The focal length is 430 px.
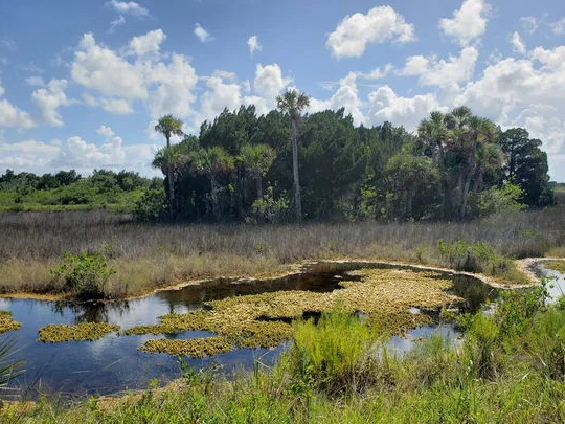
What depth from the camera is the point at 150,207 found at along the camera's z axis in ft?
103

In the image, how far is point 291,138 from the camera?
98.4 feet

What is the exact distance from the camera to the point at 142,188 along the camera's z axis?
45.1 metres

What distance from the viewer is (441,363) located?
5.14 meters

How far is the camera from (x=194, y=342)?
7.57 metres

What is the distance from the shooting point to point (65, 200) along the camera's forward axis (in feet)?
141

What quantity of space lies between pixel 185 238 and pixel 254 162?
9.58 m

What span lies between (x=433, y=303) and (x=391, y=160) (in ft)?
66.9

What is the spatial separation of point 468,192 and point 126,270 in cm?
2686

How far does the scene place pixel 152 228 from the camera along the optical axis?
2336 centimetres

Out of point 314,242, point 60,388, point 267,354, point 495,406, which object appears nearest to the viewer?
point 495,406

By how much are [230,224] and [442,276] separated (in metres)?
14.7

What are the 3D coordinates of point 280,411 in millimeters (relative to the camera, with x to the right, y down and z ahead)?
(-13, 1827, 3939)

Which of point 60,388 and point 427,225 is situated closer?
point 60,388

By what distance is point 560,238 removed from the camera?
58.9 ft

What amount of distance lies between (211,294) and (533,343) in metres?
8.19

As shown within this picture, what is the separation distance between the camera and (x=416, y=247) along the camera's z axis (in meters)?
16.7

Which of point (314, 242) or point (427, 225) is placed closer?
point (314, 242)

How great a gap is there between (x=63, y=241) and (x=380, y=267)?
40.0ft

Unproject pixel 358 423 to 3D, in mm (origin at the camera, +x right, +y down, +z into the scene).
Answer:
(587, 1631, 3313)

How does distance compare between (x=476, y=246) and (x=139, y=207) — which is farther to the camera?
(x=139, y=207)

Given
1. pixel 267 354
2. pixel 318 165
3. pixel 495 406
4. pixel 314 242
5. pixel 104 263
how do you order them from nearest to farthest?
1. pixel 495 406
2. pixel 267 354
3. pixel 104 263
4. pixel 314 242
5. pixel 318 165

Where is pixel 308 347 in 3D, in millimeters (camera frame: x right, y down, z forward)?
(315, 1650, 5252)
